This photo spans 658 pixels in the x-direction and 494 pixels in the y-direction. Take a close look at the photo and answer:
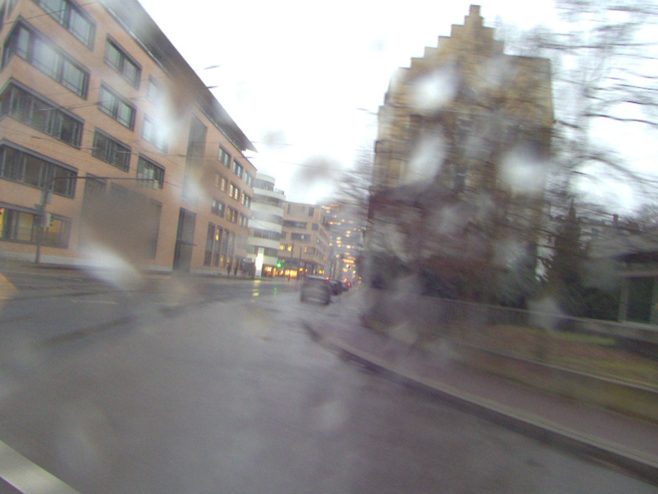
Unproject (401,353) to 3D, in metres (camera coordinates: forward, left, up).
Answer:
(10.68, -1.55, -2.22)

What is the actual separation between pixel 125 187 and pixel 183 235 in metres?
18.9

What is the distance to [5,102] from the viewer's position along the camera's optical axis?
104ft

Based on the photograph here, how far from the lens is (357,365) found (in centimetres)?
952

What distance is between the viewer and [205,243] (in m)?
67.2

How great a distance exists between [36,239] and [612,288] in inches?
1542

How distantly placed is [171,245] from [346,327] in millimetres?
44613

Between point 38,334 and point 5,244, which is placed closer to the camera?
point 38,334

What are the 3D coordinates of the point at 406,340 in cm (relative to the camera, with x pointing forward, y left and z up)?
(1261, -198, -228)

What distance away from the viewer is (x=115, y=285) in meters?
21.3

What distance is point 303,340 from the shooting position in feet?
39.6

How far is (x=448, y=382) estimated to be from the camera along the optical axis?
27.3 ft

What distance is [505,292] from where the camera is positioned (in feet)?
110

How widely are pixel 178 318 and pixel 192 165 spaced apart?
54.0 metres

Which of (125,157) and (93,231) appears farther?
(125,157)

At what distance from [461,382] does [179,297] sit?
13.5 m

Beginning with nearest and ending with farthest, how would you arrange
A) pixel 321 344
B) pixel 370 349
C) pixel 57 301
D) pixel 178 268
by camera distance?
pixel 370 349 → pixel 321 344 → pixel 57 301 → pixel 178 268

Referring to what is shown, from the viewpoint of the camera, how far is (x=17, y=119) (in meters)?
30.3

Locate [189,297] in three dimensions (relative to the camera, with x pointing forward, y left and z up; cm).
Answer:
(2065, 576, -200)

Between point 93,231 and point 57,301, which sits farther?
point 93,231

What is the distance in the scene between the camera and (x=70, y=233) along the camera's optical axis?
36.8 metres

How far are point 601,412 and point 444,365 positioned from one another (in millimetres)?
3069

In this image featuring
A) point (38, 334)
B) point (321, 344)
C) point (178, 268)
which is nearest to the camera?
point (38, 334)
